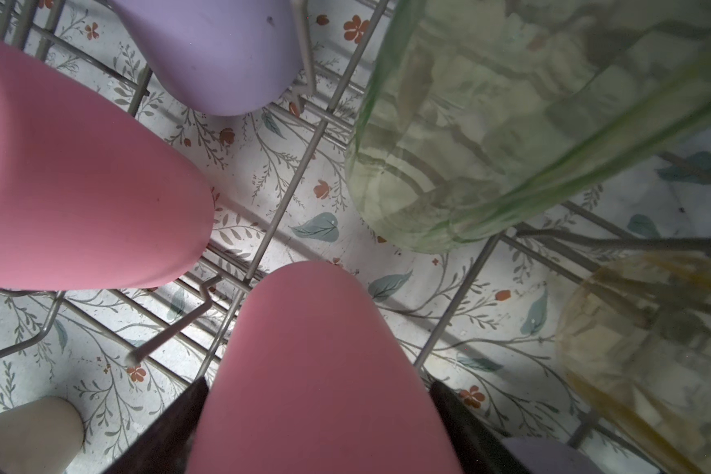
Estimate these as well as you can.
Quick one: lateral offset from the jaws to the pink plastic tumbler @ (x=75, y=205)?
Left by 7.1 centimetres
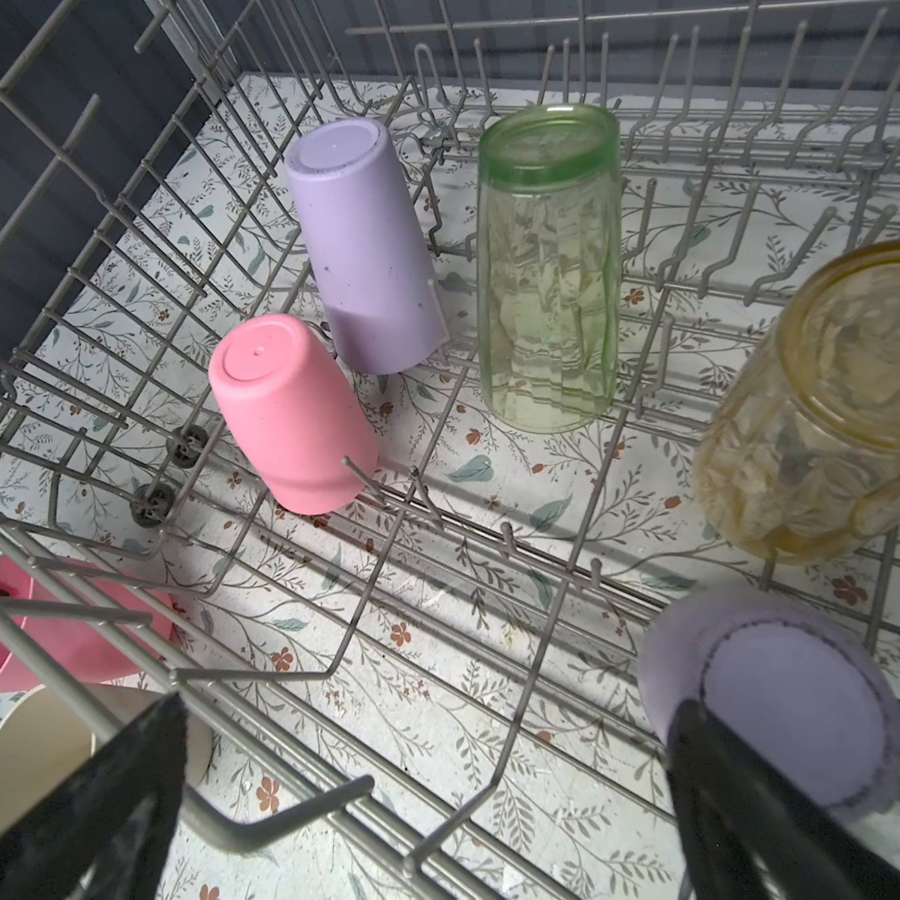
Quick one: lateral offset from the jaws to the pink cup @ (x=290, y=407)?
Left by 7.5 centimetres
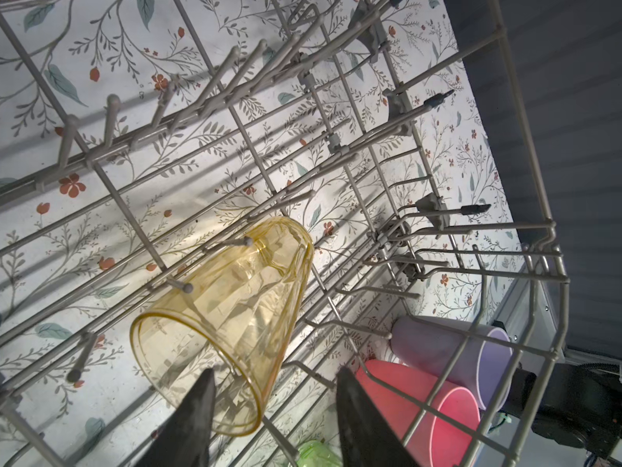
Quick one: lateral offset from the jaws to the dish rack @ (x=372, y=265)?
Right by 11.7 centimetres
